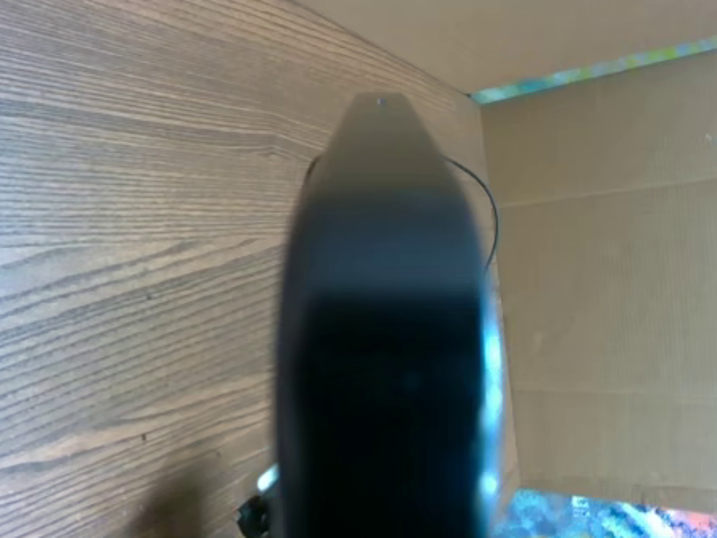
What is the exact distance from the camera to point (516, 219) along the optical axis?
104.6 centimetres

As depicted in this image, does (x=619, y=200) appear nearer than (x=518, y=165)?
Yes

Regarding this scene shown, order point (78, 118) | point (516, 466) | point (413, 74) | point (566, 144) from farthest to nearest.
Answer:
point (516, 466), point (566, 144), point (413, 74), point (78, 118)

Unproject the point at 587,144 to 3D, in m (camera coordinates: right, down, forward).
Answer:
(0.431, -0.235, 0.960)

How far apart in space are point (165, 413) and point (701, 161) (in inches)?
35.93

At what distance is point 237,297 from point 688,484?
0.912 meters

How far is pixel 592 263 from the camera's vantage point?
970 millimetres

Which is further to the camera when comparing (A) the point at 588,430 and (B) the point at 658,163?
(A) the point at 588,430

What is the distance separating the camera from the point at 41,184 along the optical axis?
0.343m

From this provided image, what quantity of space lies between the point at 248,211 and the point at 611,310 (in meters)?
0.753

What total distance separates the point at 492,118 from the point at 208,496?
0.891 m

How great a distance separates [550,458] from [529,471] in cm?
5.8

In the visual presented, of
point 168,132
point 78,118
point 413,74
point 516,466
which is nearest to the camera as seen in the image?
point 78,118

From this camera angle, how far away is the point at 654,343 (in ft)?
3.020

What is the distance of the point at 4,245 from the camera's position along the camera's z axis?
322mm

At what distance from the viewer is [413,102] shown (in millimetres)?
792

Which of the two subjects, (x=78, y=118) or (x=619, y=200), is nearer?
(x=78, y=118)

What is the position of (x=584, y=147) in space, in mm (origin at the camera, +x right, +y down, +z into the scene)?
(426, -229, 963)

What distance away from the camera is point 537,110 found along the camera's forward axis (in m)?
1.005

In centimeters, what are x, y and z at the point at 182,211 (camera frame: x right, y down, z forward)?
(-14.1, -4.6, 43.1)

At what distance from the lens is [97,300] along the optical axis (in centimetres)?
36.6

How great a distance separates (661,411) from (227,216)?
0.867m

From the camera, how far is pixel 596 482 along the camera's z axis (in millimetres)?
1000
